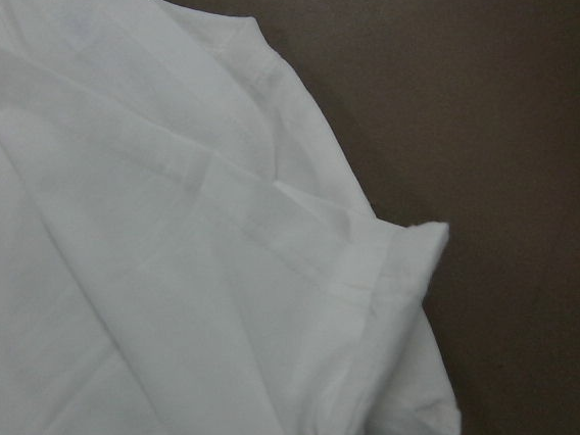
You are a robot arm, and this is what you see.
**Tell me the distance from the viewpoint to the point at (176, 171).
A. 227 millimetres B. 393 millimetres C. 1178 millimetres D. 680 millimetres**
A. 227 millimetres

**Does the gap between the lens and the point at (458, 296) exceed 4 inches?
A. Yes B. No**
A. Yes

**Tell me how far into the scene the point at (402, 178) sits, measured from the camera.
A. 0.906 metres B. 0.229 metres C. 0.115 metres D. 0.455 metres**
B. 0.229 metres

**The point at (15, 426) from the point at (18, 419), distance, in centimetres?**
0.4 centimetres.

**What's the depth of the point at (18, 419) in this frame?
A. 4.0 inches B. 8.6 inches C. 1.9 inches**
B. 8.6 inches

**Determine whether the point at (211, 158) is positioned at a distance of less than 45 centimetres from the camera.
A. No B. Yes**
B. Yes

